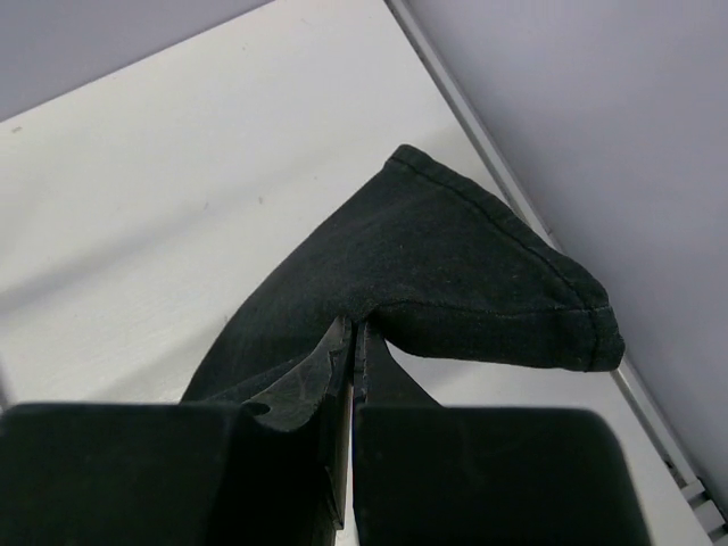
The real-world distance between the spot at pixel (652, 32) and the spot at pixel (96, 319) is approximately 48.5cm.
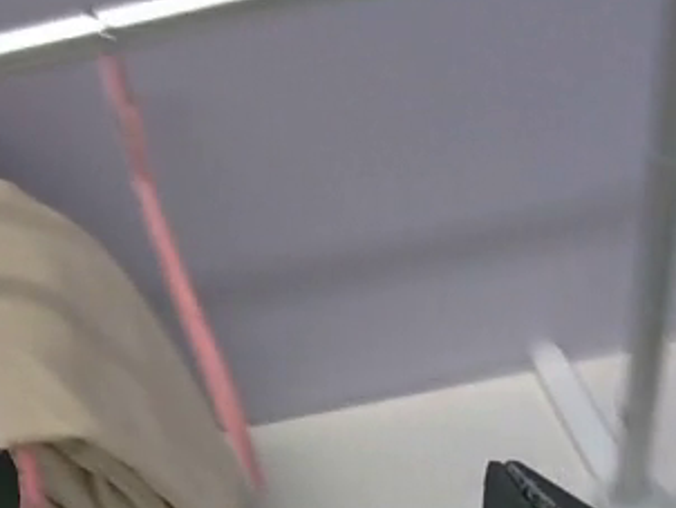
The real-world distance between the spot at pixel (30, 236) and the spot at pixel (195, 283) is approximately 23.0cm.
